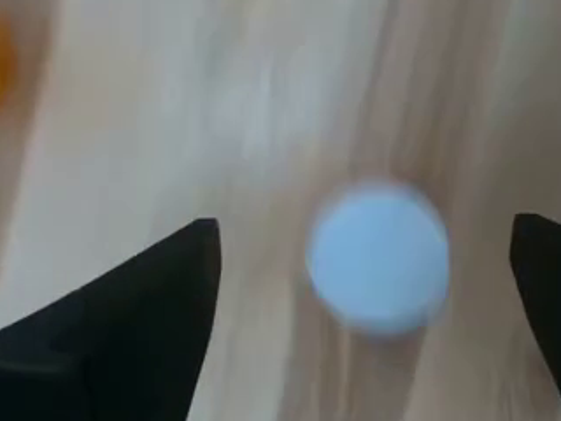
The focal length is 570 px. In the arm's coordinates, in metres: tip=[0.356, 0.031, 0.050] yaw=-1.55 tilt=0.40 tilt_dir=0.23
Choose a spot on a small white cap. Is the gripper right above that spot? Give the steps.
Small white cap: pixel (381, 239)
Going straight down, the gripper lands at: (362, 241)
Offset right in the image ≈ 0.003 m
Offset up in the image ≈ 0.002 m
Image right, in the arm's axes = (cos(yaw), sin(yaw)) = (cos(-1.55), sin(-1.55)) = (0.021, -1.000)
Image up, in the arm's axes = (-sin(yaw), cos(yaw)) = (1.000, 0.021)
Move = offset right × image right + offset up × image up = 0.003 × (0.021, -1.000) + 0.002 × (1.000, 0.021) = (0.002, -0.003) m
Target = tip + move = (0.356, 0.031) + (0.002, -0.003) = (0.358, 0.028) m
Length of the move = √(0.002² + (-0.003)²) = 0.004 m
Lined up (within 0.02 m)? 0.004 < 0.02, so yes
